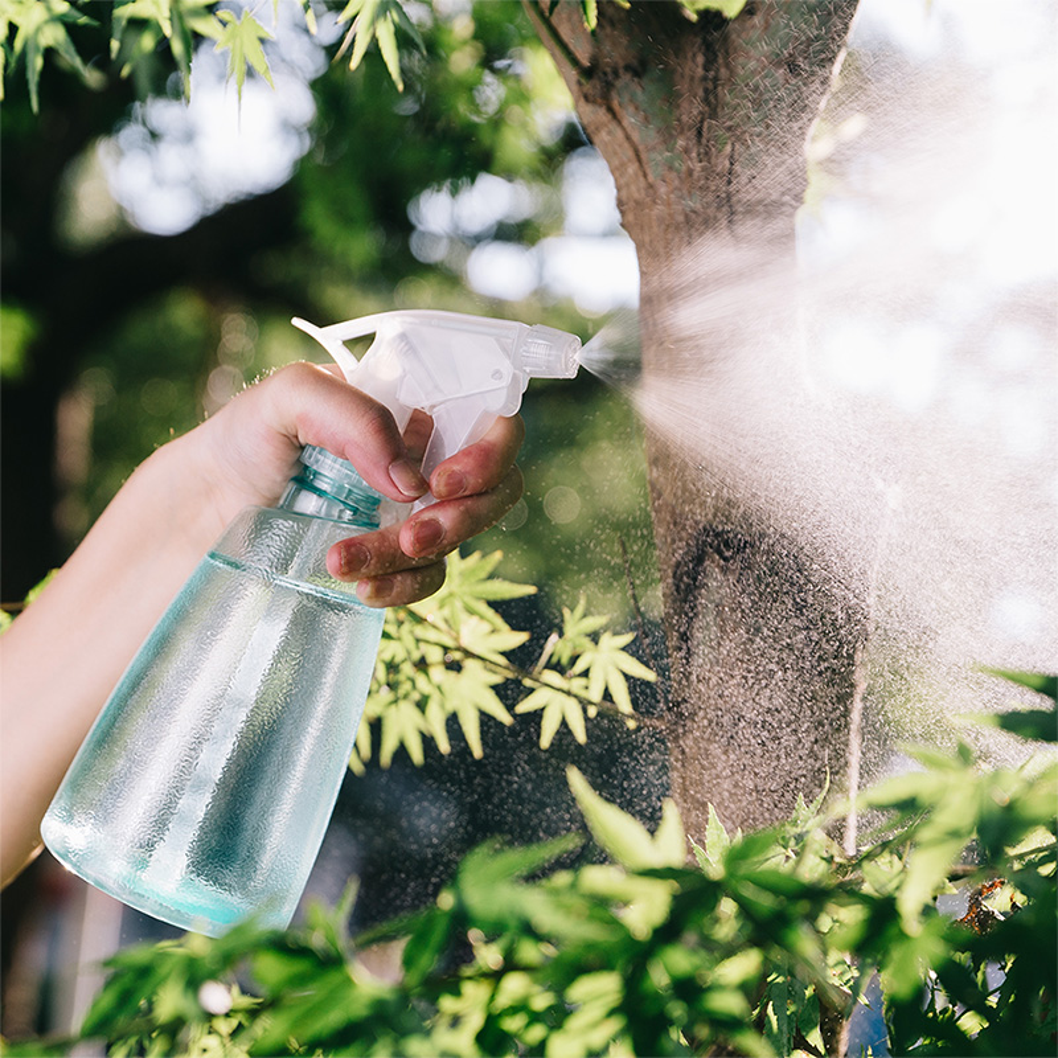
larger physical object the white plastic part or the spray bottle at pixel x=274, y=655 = The spray bottle.
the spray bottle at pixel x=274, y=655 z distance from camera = 46cm.
